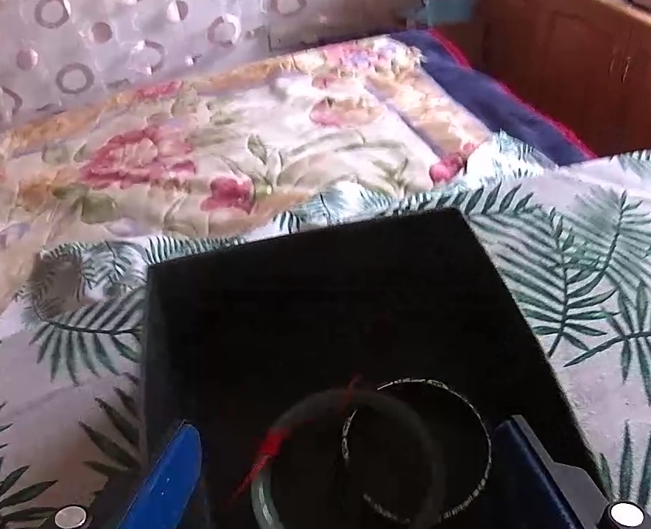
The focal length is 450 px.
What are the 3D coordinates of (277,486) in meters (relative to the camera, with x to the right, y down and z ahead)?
(-0.019, 0.083, 0.155)

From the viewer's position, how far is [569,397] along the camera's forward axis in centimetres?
17.6

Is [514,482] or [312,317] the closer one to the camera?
[514,482]

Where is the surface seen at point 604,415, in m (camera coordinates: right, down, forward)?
(0.125, 0.066, 0.167)

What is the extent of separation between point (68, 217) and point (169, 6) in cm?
123.9

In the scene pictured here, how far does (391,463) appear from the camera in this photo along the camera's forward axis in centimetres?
15.3

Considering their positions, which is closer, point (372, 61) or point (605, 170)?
point (605, 170)

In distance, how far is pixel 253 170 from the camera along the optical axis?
0.812 meters

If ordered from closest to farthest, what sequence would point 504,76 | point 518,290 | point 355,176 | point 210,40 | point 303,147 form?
point 518,290 < point 355,176 < point 303,147 < point 504,76 < point 210,40

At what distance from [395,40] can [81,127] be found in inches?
36.48

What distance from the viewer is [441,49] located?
1.189 metres

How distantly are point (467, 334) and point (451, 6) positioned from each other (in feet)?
5.686

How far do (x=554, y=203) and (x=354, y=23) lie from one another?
189.6 cm

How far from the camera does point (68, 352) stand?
212 mm

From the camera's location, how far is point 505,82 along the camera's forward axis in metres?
1.598

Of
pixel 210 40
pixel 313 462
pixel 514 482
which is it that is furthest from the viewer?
pixel 210 40

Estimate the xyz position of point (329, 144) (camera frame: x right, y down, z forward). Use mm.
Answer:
(6, -232, 856)

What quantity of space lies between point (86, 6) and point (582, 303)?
190.4 cm

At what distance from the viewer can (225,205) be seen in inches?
28.97

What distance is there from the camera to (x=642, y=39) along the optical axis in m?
0.956

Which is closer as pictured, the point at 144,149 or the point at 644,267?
the point at 644,267

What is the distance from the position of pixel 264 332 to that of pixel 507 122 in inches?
35.24

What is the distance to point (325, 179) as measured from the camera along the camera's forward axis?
2.511 ft
